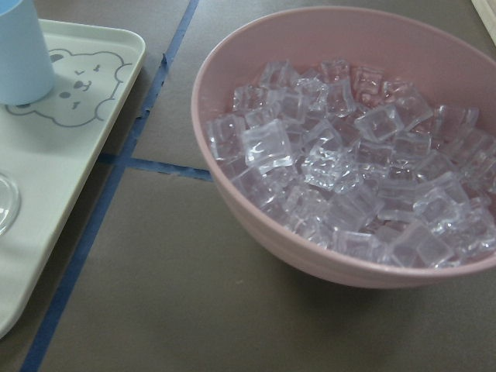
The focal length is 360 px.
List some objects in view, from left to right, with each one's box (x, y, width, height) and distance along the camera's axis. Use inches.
1. white tray: [0, 20, 145, 318], 11.4 in
2. light blue cup: [0, 0, 55, 105], 11.4 in
3. pink bowl: [191, 6, 305, 282], 10.0 in
4. clear plastic ice cube: [205, 114, 41, 46], 8.5 in
5. clear plastic ice cube: [231, 167, 45, 41], 7.9 in
6. clear plastic ice cube: [232, 84, 35, 28], 9.7 in
7. clear plastic ice cube: [241, 119, 53, 55], 8.4 in
8. clear plastic ice cube: [259, 60, 41, 29], 10.2 in
9. clear plastic ice cube: [320, 58, 30, 25], 10.7 in
10. clear plastic ice cube: [326, 79, 30, 38], 10.0 in
11. clear plastic ice cube: [332, 230, 54, 34], 7.4 in
12. clear plastic ice cube: [353, 66, 31, 41], 10.7 in
13. clear plastic ice cube: [354, 105, 50, 37], 9.6 in
14. clear plastic ice cube: [355, 139, 37, 39], 8.9 in
15. clear plastic ice cube: [377, 179, 39, 43], 8.4 in
16. clear plastic ice cube: [391, 84, 42, 47], 10.2 in
17. clear plastic ice cube: [391, 221, 63, 46], 7.5 in
18. clear plastic ice cube: [413, 150, 43, 32], 9.0 in
19. clear plastic ice cube: [433, 105, 46, 38], 9.8 in

